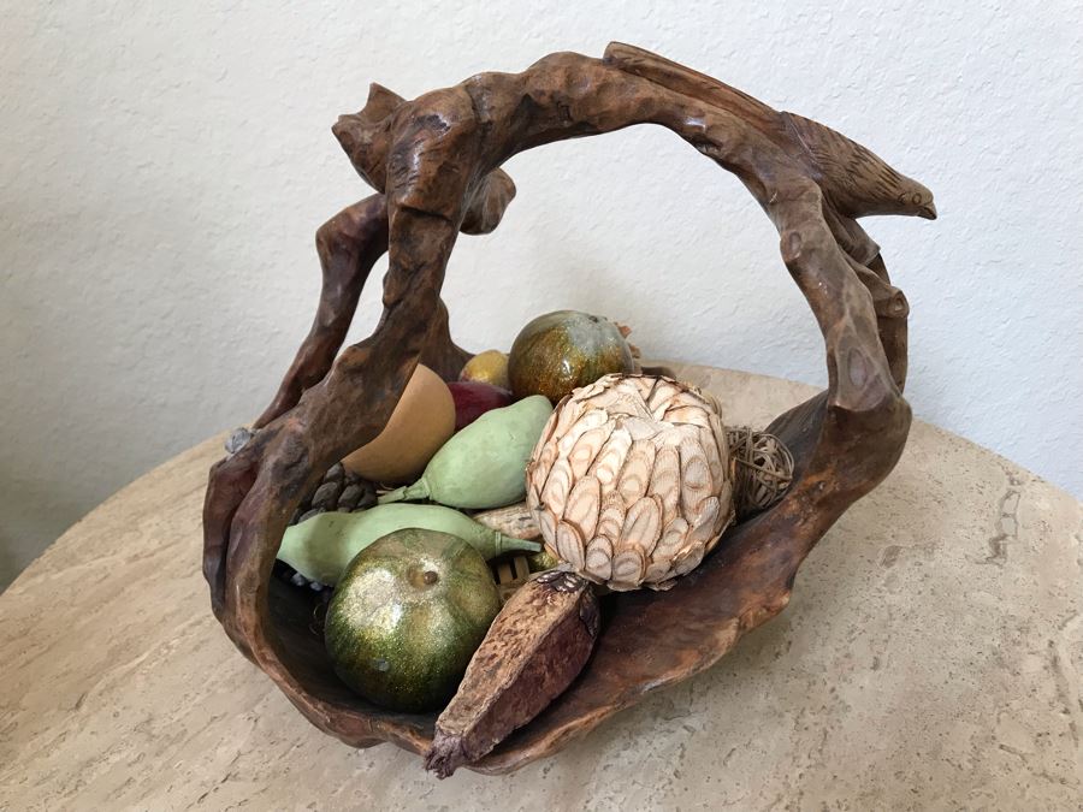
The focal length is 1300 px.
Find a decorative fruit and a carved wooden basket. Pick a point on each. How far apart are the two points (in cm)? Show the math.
Decorative fruit: pixel (370, 525), depth ≈ 68.6 cm
Carved wooden basket: pixel (414, 326), depth ≈ 63.3 cm
Offset in the image plane ≈ 10.6 cm
Depth offset = 68.6 − 63.3 = 5.3 cm
Distance = √(offset in the image plane² + depth offset²) = √(10.6² + 5.3²) = 11.9 cm
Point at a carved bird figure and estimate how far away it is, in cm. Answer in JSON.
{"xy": [797, 138], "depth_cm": 65.9}
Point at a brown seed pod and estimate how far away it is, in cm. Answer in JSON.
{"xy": [516, 669], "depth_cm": 59.6}
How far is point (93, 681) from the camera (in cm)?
71.2
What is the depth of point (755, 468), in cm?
68.2
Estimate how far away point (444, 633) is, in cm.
61.7
